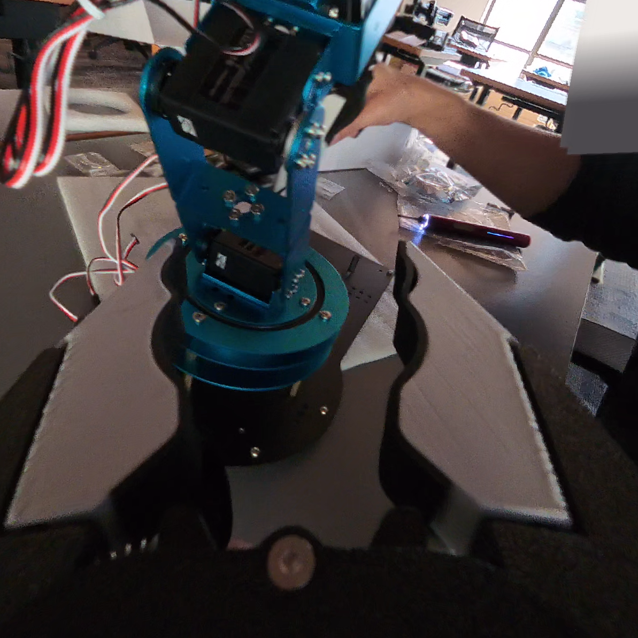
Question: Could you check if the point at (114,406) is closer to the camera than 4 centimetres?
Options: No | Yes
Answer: No

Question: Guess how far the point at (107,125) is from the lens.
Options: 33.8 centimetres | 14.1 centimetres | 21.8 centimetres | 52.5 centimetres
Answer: 52.5 centimetres

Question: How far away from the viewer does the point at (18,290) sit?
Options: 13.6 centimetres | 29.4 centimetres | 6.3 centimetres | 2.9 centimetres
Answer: 29.4 centimetres

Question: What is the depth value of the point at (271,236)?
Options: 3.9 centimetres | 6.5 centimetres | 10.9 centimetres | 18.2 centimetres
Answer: 18.2 centimetres

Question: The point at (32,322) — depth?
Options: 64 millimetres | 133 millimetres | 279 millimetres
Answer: 279 millimetres

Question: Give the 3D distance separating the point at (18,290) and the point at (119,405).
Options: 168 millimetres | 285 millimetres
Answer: 285 millimetres

